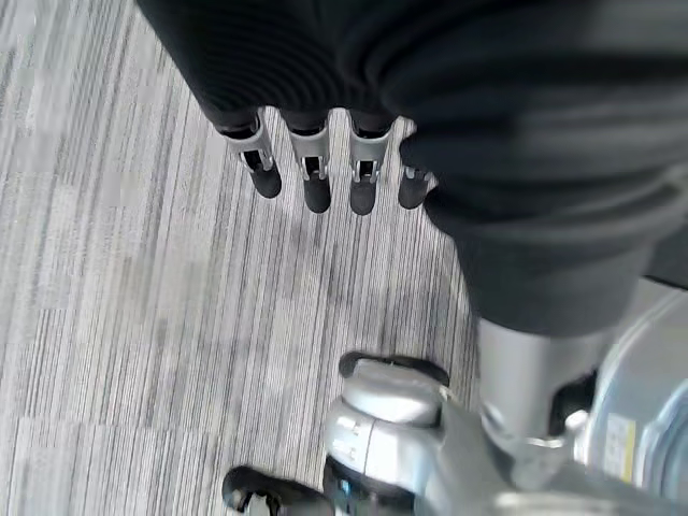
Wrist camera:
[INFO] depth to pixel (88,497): 0.502 m
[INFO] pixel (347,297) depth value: 0.569 m
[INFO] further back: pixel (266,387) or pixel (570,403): Pixel (266,387)
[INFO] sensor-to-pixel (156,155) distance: 0.546 m
